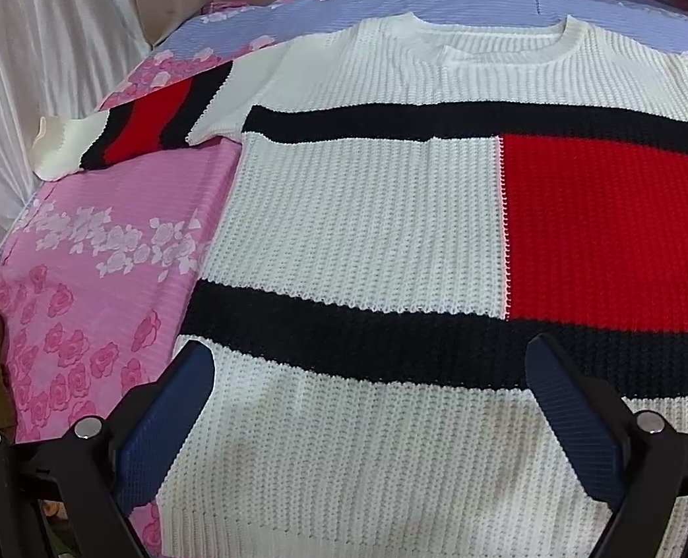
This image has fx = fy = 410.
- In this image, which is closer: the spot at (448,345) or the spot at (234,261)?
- the spot at (448,345)
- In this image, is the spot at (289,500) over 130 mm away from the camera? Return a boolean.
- true
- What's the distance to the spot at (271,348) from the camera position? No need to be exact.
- roughly 261 mm
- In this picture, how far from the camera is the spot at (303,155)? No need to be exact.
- roughly 335 mm
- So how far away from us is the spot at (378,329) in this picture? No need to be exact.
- roughly 253 mm
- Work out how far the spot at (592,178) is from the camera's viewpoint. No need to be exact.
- roughly 266 mm
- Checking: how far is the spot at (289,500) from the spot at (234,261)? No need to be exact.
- roughly 175 mm
